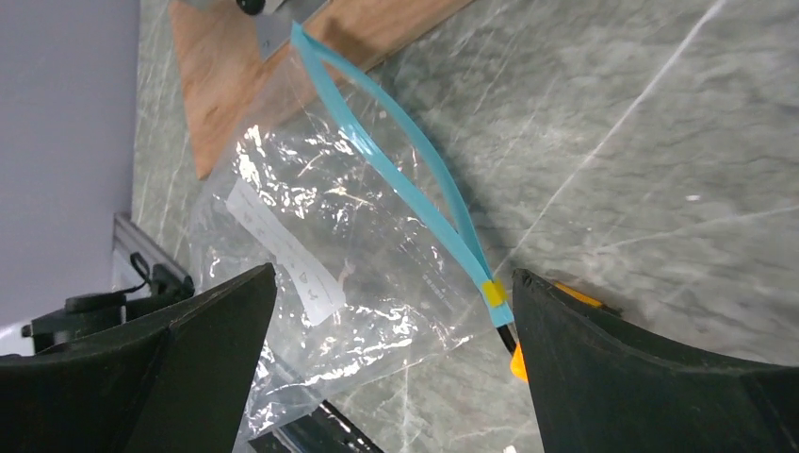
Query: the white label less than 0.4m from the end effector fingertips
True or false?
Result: true
